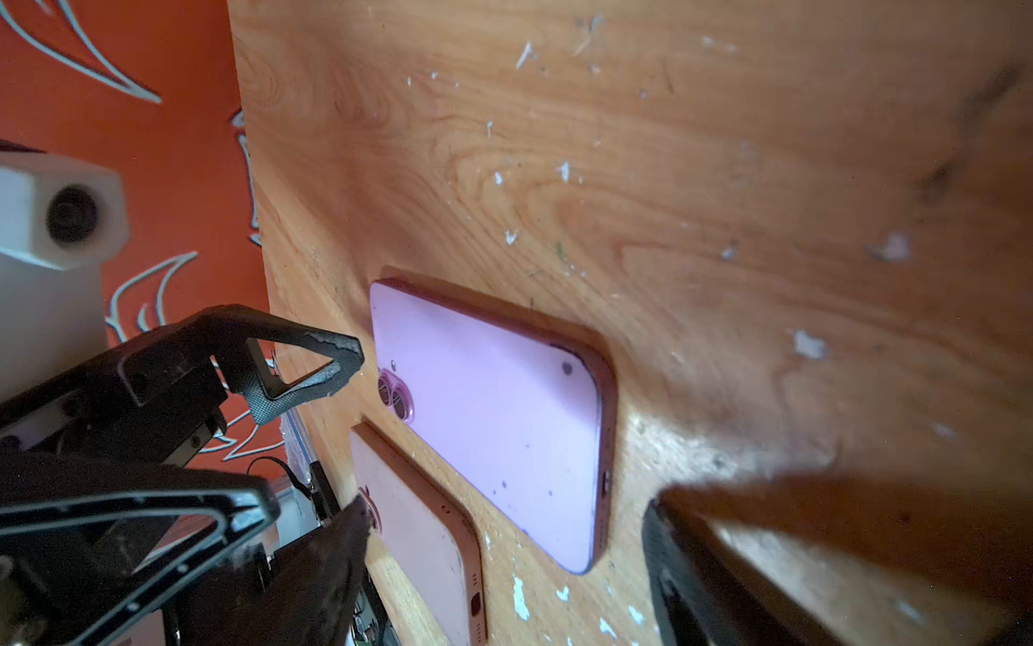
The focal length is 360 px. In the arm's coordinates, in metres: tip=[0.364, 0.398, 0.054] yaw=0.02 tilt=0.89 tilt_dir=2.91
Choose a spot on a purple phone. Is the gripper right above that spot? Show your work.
Purple phone: at (507, 400)
Going straight down, the gripper lands at: (561, 476)
Offset right in the picture ≈ -0.024 m
Offset up in the picture ≈ 0.013 m
Picture right, in the arm's axes = (cos(yaw), sin(yaw)) = (cos(0.02), sin(0.02)) = (1.000, 0.020)
Picture up, in the arm's axes = (-sin(yaw), cos(yaw)) = (-0.020, 1.000)
Move = offset right × picture right + offset up × picture up = -0.024 × (1.000, 0.020) + 0.013 × (-0.020, 1.000) = (-0.024, 0.013) m
Target = tip + move = (0.364, 0.398) + (-0.024, 0.013) = (0.340, 0.411) m
Distance to move = √((-0.024)² + 0.013²) = 0.027 m
Lined up (within 0.02 m)? 0.027 ≥ 0.02, so no
